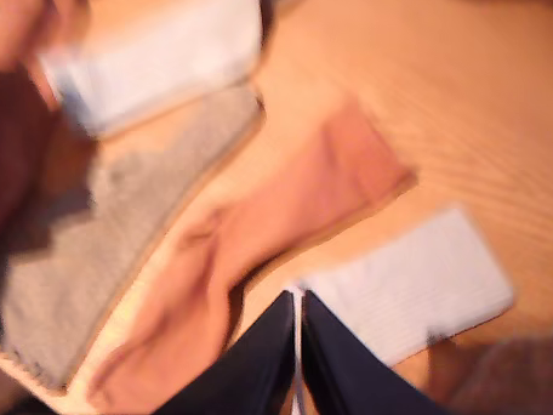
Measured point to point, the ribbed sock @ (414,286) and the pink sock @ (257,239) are 0.10 m apart.
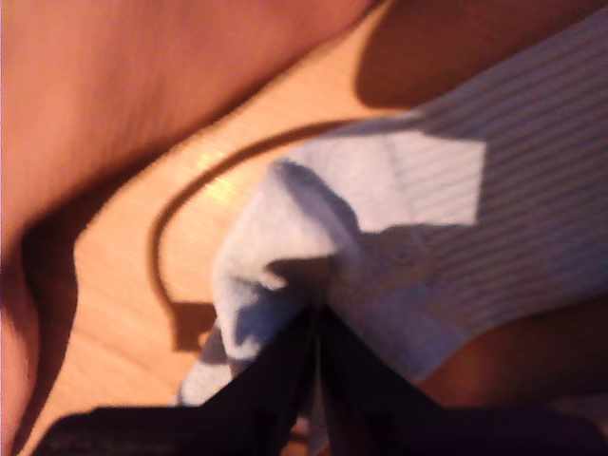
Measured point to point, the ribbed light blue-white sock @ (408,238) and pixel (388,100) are 0.04 m apart.
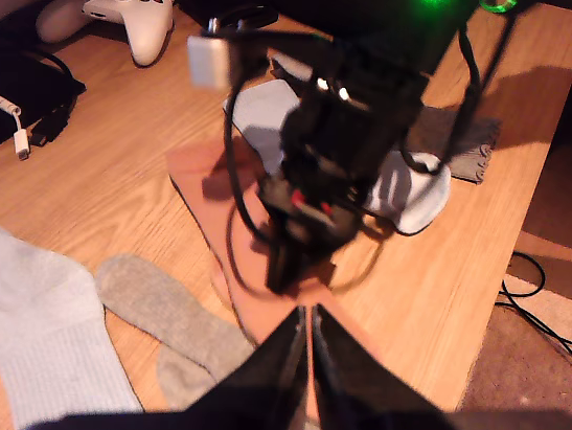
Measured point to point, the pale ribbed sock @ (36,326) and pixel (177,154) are 0.19 m apart.
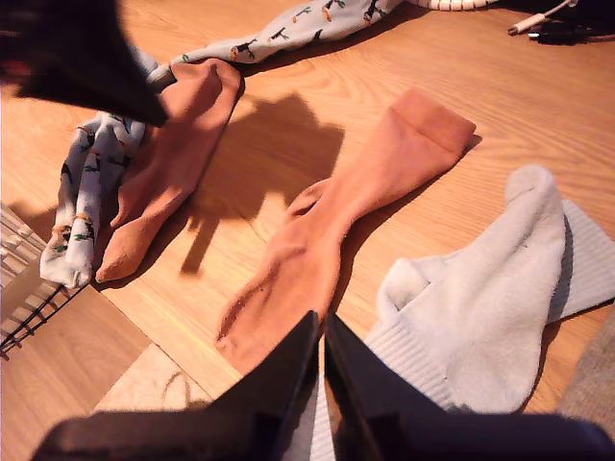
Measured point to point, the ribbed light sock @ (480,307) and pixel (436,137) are 0.14 m apart.
